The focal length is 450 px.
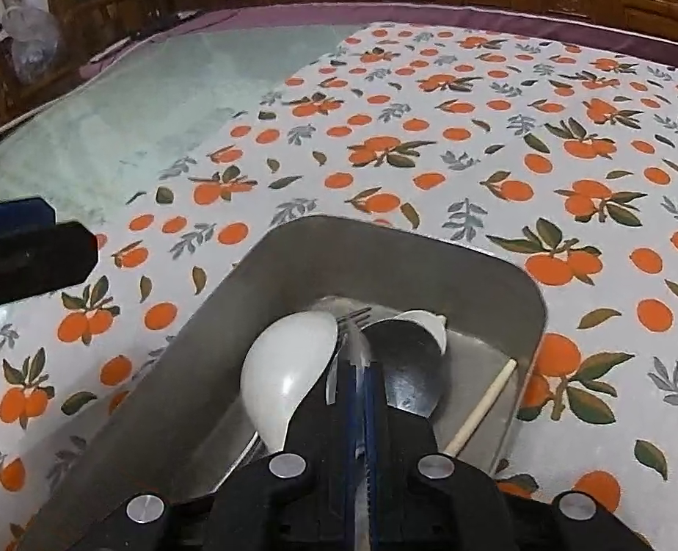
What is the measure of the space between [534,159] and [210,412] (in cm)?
26.3

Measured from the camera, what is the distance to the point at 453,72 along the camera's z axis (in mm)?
422

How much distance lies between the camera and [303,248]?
0.672 ft

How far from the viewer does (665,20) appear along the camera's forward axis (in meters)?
0.743

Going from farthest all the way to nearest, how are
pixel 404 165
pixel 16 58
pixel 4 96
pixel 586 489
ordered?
1. pixel 16 58
2. pixel 4 96
3. pixel 404 165
4. pixel 586 489

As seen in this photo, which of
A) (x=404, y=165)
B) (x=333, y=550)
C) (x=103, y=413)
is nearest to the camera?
(x=333, y=550)

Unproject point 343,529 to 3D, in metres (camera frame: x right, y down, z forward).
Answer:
(0.000, 0.043, 0.069)

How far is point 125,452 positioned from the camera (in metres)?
0.148

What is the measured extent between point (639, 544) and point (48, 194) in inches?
20.64

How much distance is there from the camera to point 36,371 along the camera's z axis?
0.762 feet

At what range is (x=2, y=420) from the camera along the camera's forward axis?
8.22 inches

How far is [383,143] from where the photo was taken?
0.337 m

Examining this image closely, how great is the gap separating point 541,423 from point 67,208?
42.2cm

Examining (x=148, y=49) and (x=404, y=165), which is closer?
(x=404, y=165)

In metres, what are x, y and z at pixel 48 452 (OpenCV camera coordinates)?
(-0.155, 0.095, 0.191)

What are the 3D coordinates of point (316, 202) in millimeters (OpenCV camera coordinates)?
(-15, -48, 296)

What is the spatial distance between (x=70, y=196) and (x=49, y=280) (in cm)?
35.3

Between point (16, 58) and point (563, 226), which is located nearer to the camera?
point (563, 226)

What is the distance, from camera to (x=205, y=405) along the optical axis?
18.4 centimetres

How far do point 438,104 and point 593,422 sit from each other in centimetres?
30.3

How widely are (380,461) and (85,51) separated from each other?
6.193 feet

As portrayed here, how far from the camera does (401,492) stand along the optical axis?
0.077m

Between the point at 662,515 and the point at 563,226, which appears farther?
the point at 563,226
